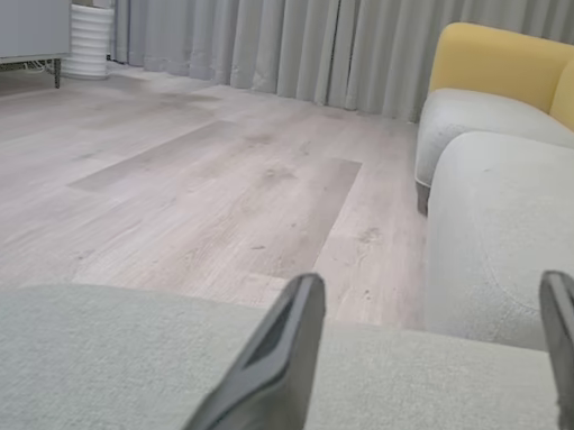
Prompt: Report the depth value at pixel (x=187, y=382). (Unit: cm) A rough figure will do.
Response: 33

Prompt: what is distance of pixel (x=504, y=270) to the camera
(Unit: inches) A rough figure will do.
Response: 24

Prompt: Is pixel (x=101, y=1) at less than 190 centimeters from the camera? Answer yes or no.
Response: No.

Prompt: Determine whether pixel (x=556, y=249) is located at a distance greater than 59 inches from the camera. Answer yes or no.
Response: No.

